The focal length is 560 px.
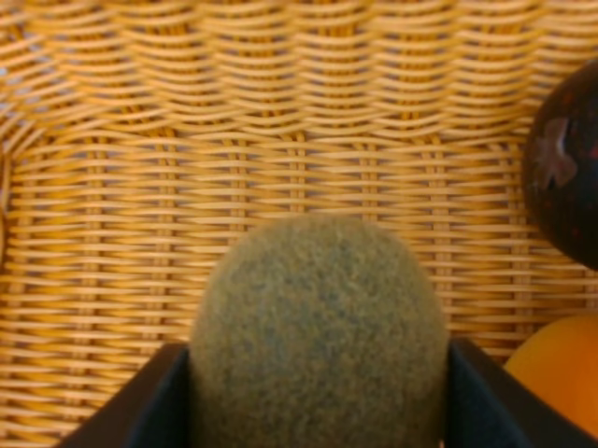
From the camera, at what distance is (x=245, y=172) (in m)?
0.218

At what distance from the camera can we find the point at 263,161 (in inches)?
8.65

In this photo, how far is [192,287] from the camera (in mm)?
212

